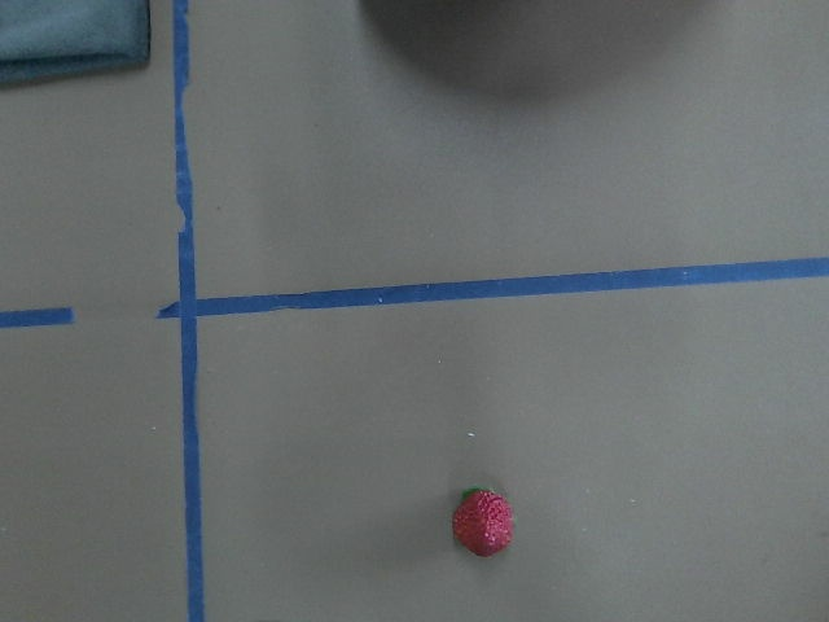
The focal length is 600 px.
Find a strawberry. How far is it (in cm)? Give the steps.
Pixel: (482, 521)
Edges: (457, 509), (512, 536)
Size in pixels = √((512 − 457)² + (536 − 509)²) = 61 px
Physical size ≈ 3.0 cm
Distance = focal length × physical size / size in pixels = 600 × 3.0 / 61 = 29.5 cm
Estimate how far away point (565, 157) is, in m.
0.328
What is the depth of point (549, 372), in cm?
32.4
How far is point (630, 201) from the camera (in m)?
0.324
